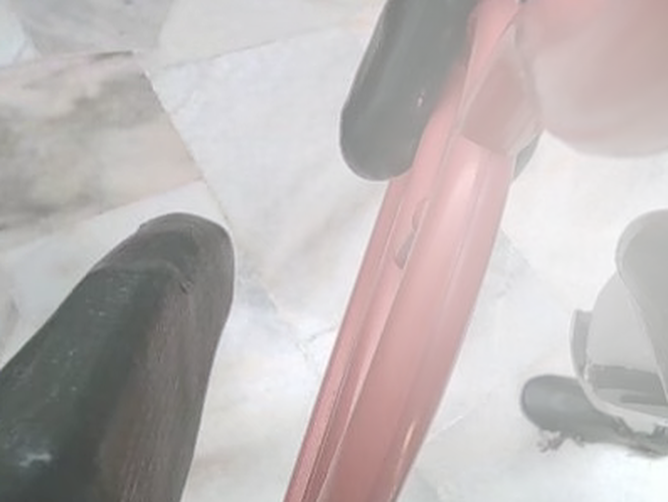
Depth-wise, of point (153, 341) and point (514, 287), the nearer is point (153, 341).
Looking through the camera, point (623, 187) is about 934 millimeters away.
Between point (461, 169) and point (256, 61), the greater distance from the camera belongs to point (256, 61).
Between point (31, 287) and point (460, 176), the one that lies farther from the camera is point (31, 287).
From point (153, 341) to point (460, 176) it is 40 millimeters.
